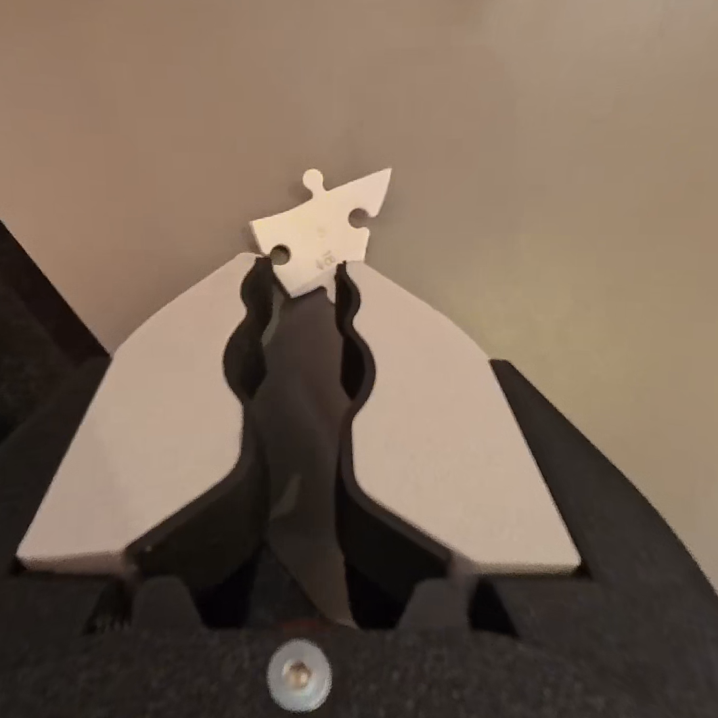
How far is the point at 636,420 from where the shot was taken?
0.158m

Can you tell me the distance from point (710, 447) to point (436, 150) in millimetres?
113

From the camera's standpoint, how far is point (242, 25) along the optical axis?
5.73 inches

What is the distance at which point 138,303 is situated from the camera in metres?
0.135

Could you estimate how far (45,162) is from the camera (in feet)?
0.434

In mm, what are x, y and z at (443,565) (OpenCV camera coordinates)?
(9, 24, 68)

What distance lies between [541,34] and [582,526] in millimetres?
156

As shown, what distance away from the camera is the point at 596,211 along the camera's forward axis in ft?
0.531

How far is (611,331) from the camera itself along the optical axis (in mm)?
159

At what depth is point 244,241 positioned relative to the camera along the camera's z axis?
5.57 inches

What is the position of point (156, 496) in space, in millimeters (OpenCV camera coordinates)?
(-27, 18, 69)

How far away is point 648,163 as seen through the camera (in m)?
0.166

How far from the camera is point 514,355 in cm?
15.4

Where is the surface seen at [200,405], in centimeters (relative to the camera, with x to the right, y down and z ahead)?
(-2.5, 0.7, 8.2)

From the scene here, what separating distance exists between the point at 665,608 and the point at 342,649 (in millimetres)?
37
